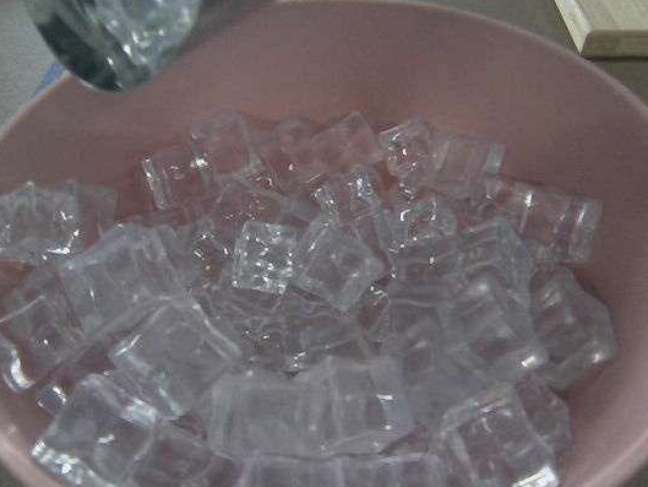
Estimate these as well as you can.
What is the true 3D distance from pixel 319,23 to pixel 517,146, in centimeters? ~9.1 cm
How much distance separates the camera from pixel 617,119, in centimeters? ~18.3 cm
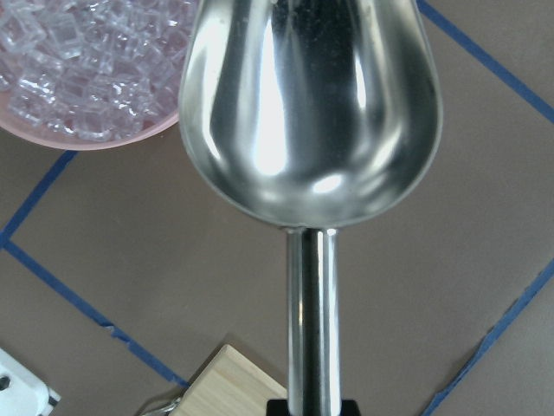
What is the true 3D distance from pixel 445,206 to pixel 498,352, in centimeters? ~14.1 cm
How much distance separates the camera from pixel 344,189, in centimeters? ~13.4 cm
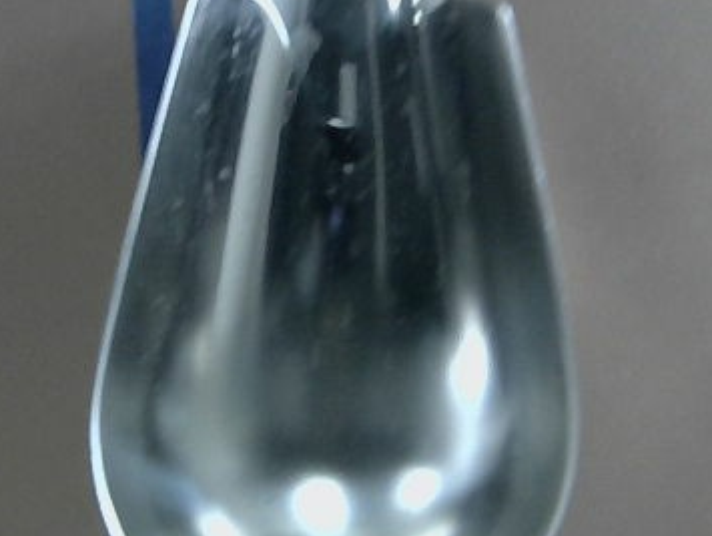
What is the true 3D distance from pixel 642,294 to pixel 608,199, in centimeters? ~2.5 cm
How much distance separates the camera from pixel 37,39, in centimeters? ~21.5 cm
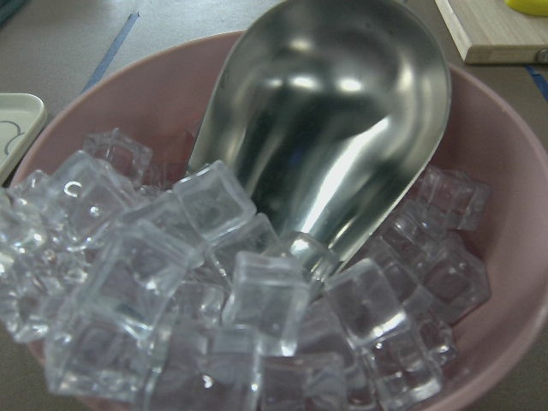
What is the true 3D distance from pixel 141,255 to pixel 316,265, in centimeters? ~6.1 cm
How much distance separates the camera from pixel 486,137, in centimeters? ~18.0 cm
